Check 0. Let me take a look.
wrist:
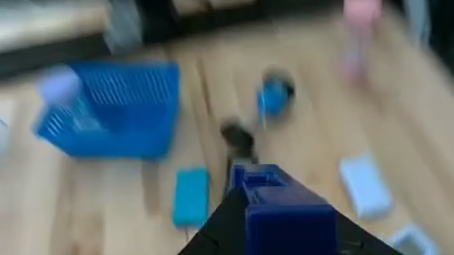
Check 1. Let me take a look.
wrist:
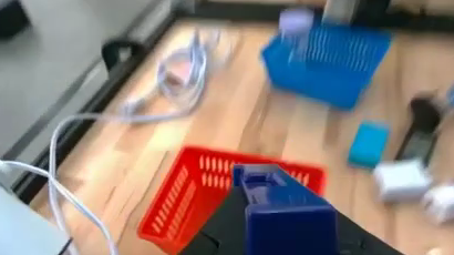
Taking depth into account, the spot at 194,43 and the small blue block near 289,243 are 55.4 cm apart.
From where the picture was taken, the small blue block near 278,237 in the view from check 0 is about 6.1 cm away.
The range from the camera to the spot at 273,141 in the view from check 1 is 45.0 cm.
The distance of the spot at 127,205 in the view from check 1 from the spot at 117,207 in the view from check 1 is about 1.1 cm.
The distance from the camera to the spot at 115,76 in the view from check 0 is 45.9 cm.
